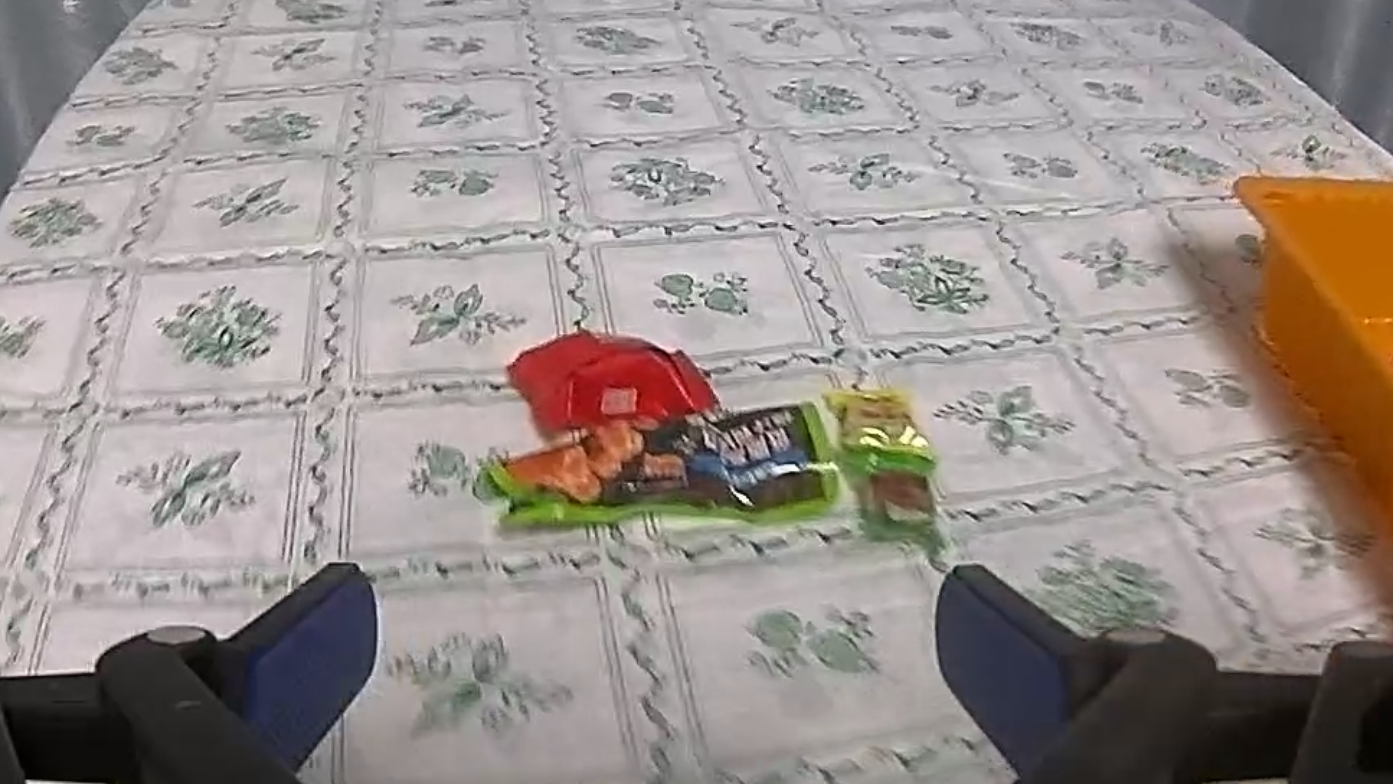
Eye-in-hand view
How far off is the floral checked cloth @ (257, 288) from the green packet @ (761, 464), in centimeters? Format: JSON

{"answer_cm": 22.8}

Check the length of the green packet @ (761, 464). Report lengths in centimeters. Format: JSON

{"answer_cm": 11.1}

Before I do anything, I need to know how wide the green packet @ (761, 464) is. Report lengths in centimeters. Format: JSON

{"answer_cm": 3.0}

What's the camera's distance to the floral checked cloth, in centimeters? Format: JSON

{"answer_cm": 43.5}

